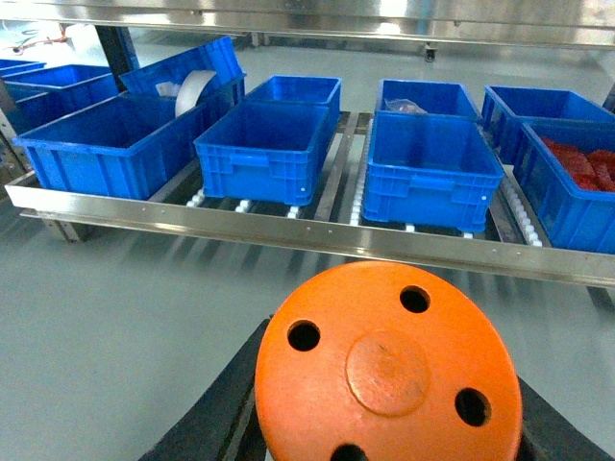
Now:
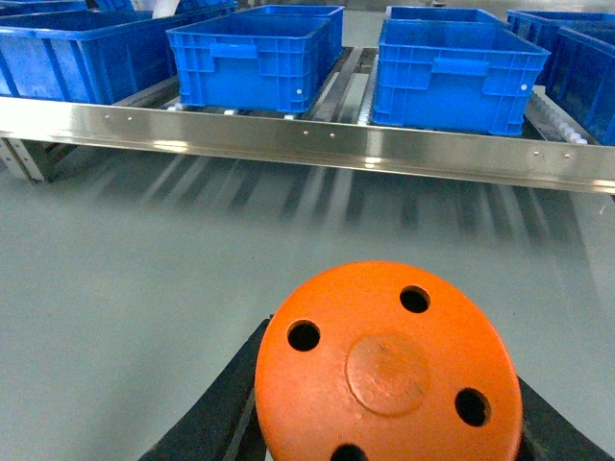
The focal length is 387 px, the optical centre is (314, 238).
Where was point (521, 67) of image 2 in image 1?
[480, 185]
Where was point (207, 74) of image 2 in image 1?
[226, 174]
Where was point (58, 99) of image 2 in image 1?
[104, 194]
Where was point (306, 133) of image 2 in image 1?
[308, 228]
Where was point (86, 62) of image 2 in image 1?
[129, 169]
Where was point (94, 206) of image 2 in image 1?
[124, 266]
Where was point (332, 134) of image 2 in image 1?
[329, 231]
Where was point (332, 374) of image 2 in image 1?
moved
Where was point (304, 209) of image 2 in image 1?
[306, 270]
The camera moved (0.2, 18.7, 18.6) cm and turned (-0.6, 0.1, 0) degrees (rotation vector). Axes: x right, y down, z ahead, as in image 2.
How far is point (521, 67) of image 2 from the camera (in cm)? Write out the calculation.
Match in image 1: (480, 185)
Lens distortion: small
With the camera's turn undone = (480, 185) rotated by (0.6, -0.1, 0) degrees = (479, 181)
Parallax in y = 181 - 67 = 114 px
Pixels from centre = 181 - 238 = -57 px
Depth = (focal length · move down - pixels from centre · move ahead) / parallax = (387 · 18.7 - (-57) · 18.6) / 114 = (7236.9 - (-1060.2)) / 114 = 8297.1 / 114 = 72.8 cm
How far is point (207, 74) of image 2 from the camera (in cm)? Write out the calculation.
Match in image 1: (226, 174)
Lens distortion: small
With the camera's turn undone = (226, 174) rotated by (0.6, -0.1, 0) degrees = (225, 170)
Parallax in y = 170 - 74 = 96 px
Pixels from centre = 170 - 238 = -68 px
Depth = (focal length · move down - pixels from centre · move ahead) / parallax = (387 · 18.7 - (-68) · 18.6) / 96 = (7236.9 - (-1264.8)) / 96 = 8501.7 / 96 = 88.6 cm
